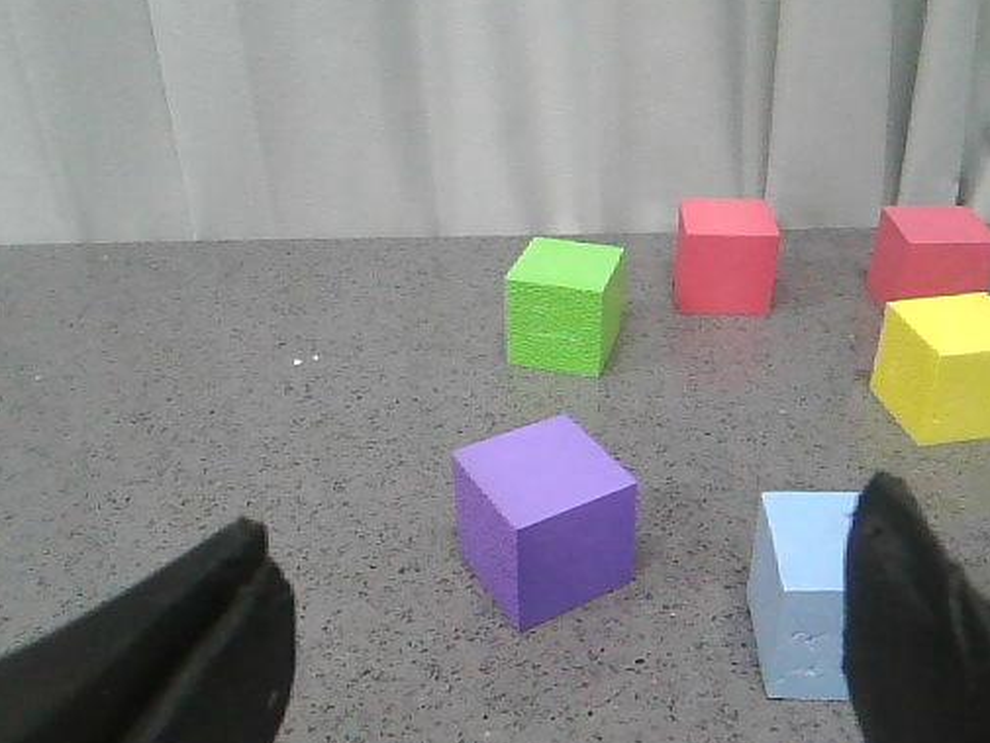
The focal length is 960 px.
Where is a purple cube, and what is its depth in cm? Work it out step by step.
Position in the image: (545, 500)
Edges: (511, 432), (587, 600)
Apparent size = √((587 - 511)² + (600 - 432)²) = 184 px
Real size ≈ 8.2 cm
Distance = focal length · real size / apparent size = 960 · 8.2 / 184 = 42.8 cm
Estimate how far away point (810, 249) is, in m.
0.744
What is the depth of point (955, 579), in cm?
9.2
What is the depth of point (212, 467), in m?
0.506
